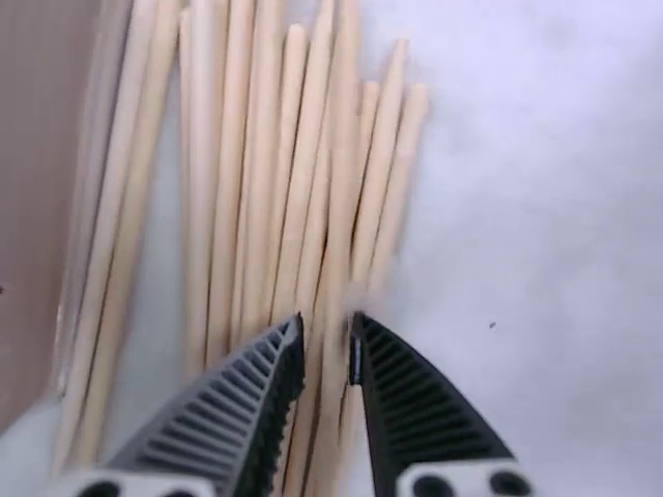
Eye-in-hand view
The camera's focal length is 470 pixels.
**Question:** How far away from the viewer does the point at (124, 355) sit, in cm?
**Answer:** Around 15.3 cm.

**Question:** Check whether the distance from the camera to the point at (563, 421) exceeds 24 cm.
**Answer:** nope

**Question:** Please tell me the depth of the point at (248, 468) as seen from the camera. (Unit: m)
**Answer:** Looks like 0.092 m.

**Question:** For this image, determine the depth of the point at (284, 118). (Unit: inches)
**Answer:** The camera is 5.4 in from the point at (284, 118).

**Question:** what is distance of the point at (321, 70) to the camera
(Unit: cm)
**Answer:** I'd estimate 13.0 cm.

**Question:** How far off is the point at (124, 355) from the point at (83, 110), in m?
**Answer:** About 0.077 m, straight-line.

